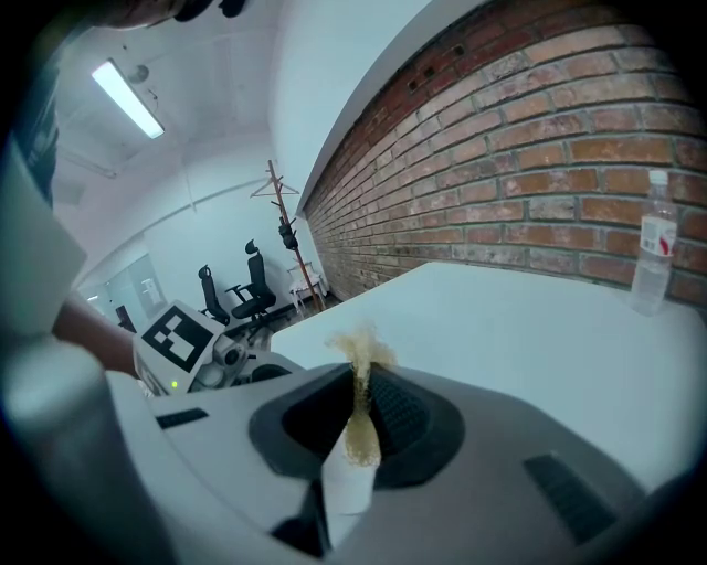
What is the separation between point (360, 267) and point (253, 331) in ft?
6.157

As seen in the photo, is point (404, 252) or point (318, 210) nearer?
point (404, 252)

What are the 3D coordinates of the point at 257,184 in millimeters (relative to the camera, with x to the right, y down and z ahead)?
(-1536, -1439, 2070)

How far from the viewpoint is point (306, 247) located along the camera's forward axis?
2429mm

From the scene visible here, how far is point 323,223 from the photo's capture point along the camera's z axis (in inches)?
67.08

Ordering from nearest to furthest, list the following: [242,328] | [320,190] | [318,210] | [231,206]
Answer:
[320,190] → [318,210] → [231,206] → [242,328]

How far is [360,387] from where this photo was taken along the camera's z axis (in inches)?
3.75

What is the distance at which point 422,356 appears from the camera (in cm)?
22.3

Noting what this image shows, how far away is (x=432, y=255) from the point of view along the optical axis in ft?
1.992

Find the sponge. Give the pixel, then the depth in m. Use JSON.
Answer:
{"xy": [359, 402], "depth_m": 0.094}

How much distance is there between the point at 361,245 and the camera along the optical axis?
1.113 m

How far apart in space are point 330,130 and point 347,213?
1.837 ft

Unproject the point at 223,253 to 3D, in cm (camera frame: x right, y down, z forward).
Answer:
(-199.1, -38.8, 201.1)

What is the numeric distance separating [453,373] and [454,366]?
0.011 metres

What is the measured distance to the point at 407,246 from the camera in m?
0.719

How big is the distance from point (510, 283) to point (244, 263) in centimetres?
277.7

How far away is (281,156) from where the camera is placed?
1751 millimetres

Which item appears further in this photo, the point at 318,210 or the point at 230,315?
the point at 230,315
